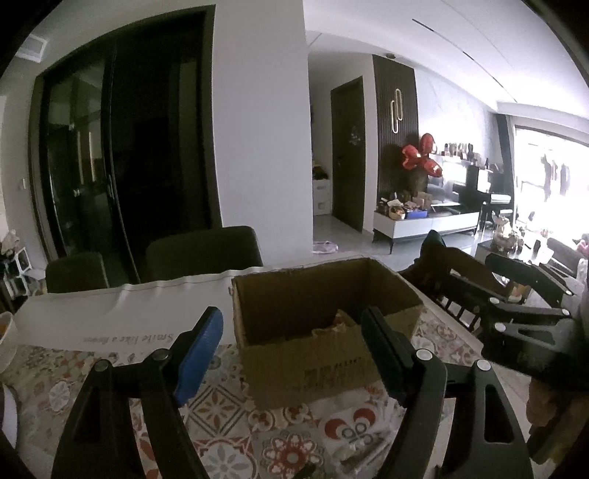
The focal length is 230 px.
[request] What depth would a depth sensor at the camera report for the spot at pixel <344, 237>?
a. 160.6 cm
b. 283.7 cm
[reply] b. 283.7 cm
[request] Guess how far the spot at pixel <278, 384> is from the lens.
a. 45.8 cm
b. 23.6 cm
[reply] b. 23.6 cm
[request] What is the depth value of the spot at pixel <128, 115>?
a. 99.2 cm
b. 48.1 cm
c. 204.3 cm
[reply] a. 99.2 cm
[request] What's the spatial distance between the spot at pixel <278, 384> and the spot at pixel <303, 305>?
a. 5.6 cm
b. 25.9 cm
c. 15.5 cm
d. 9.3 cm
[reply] c. 15.5 cm
